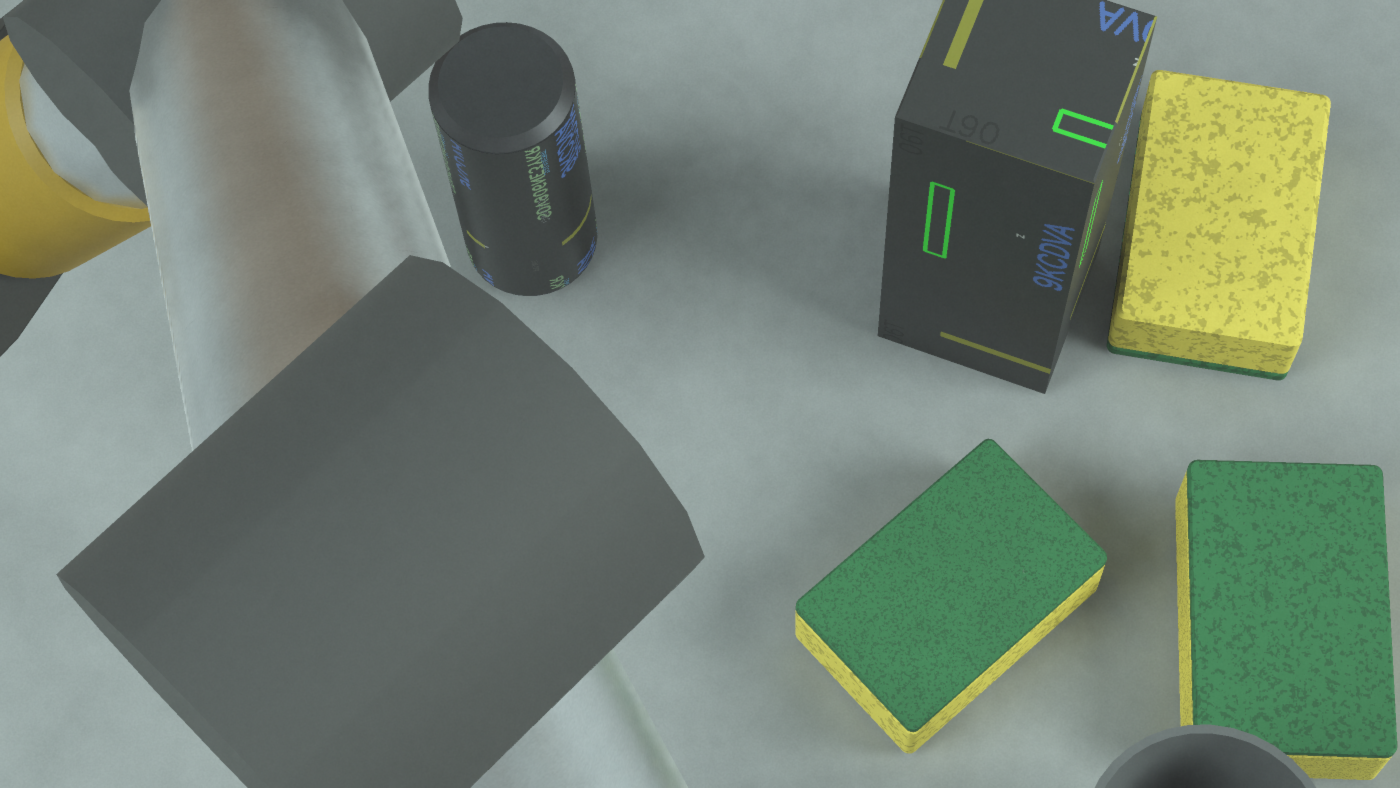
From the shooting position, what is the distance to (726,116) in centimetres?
113.0

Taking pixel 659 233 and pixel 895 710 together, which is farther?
pixel 659 233

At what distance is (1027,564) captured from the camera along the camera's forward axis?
3.330 feet

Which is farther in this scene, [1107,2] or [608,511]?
[1107,2]

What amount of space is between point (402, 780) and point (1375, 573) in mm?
623

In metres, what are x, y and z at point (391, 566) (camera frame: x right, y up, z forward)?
(-0.051, -0.028, 0.454)

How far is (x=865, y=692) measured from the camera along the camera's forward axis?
1012 millimetres

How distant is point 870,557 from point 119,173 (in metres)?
0.39

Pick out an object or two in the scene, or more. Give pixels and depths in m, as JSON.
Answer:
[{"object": "box", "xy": [1007, 178], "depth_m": 0.927}]

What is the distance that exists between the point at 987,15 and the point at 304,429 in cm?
51.0

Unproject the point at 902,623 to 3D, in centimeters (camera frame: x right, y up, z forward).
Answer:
(7.4, -8.4, 100.8)

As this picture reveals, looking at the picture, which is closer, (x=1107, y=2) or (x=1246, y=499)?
(x=1107, y=2)

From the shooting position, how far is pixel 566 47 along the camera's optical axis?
3.754 feet

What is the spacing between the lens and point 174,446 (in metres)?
1.08

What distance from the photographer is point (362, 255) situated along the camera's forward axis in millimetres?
535

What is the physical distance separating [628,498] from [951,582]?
0.56 metres

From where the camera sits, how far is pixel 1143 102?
44.36 inches

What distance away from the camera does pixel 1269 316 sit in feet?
3.44
